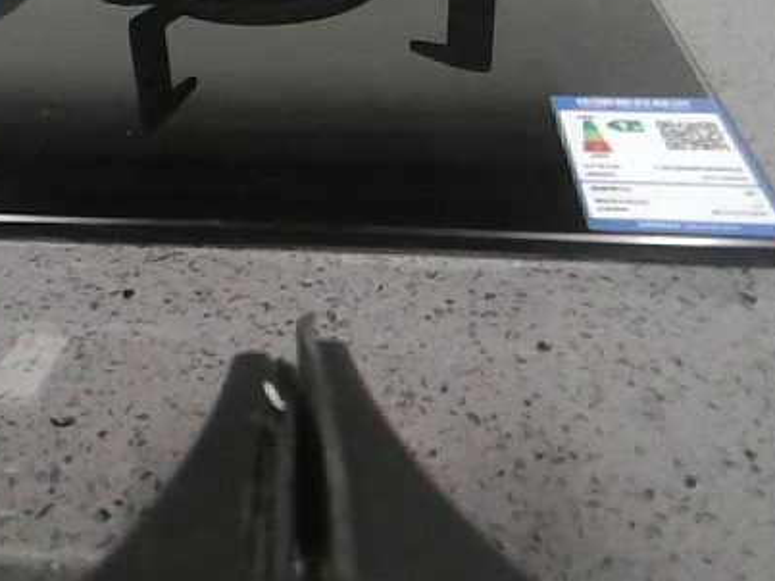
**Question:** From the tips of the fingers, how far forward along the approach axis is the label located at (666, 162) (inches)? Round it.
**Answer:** ~5 in

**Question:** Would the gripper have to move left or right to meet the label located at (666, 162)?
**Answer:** right

